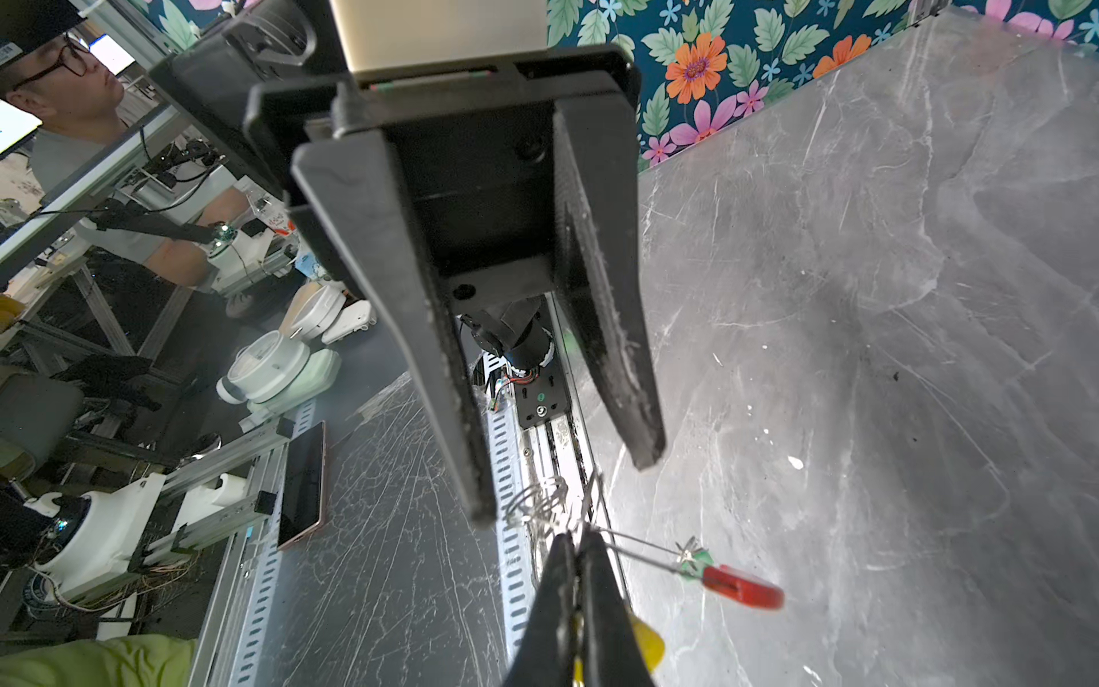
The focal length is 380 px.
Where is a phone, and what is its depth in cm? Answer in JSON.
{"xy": [307, 451], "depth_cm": 60.6}
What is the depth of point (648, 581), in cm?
35.9
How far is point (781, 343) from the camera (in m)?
0.422
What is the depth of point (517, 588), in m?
0.393
